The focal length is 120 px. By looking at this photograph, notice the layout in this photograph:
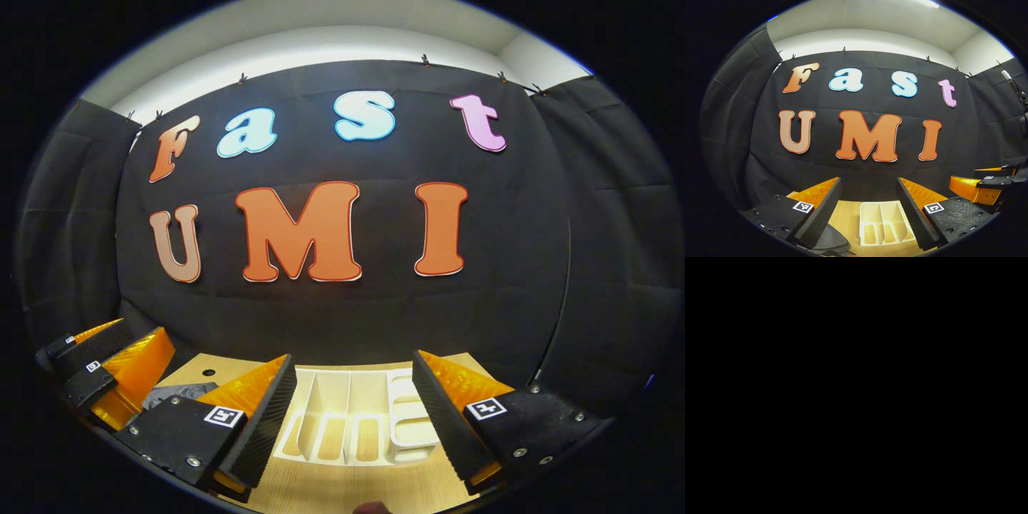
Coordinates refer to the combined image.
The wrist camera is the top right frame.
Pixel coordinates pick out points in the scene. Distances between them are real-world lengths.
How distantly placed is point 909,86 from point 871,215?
87.7cm

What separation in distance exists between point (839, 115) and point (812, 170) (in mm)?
443

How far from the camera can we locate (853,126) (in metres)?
0.64

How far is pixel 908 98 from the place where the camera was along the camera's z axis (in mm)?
637

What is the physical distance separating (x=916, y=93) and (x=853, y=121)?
1.498ft

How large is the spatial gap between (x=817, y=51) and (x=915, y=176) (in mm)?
1301

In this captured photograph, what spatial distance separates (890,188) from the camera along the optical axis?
2.147 feet

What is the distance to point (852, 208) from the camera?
566mm

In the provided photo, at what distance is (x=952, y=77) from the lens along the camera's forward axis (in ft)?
2.04

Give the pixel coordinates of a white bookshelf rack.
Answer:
(883, 221)

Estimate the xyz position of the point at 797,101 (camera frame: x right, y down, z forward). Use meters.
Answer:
(-0.394, -0.201, 0.672)

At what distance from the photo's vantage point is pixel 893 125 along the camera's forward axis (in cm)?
63.6

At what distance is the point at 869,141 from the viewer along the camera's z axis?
64.0 cm

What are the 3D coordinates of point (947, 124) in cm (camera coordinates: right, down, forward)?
(64.5, -4.1, 62.8)

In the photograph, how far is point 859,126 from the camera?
64.0cm

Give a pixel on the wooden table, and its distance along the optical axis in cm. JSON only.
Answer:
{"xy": [846, 217], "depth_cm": 45.8}
